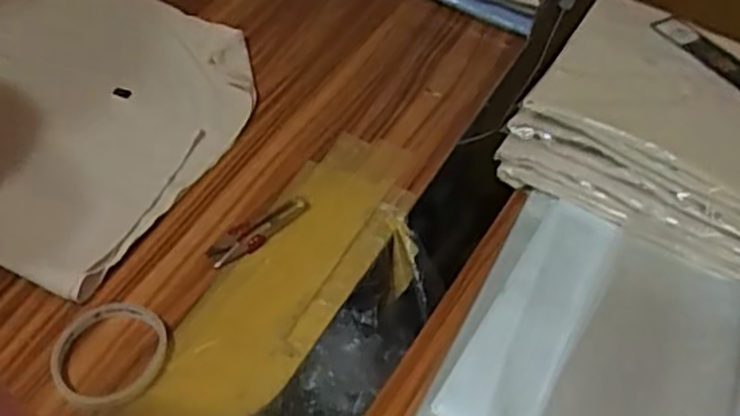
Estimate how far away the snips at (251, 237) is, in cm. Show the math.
Endpoints: (208, 259), (308, 204)
Physical size ~ 9.9 cm
Size in pixels = sqrt((308 - 208)**2 + (259 - 204)**2) = 114 px
Focal length ~ 760 px
Depth = focal length * physical size / size in pixels = 760 * 9.9 / 114 = 66.0 cm
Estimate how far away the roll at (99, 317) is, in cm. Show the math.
Endpoints: (49, 356), (167, 356)
Physical size ~ 9.0 cm
Size in pixels = 167 - 49 = 118 px
Depth = focal length * physical size / size in pixels = 760 * 9.0 / 118 = 58.0 cm
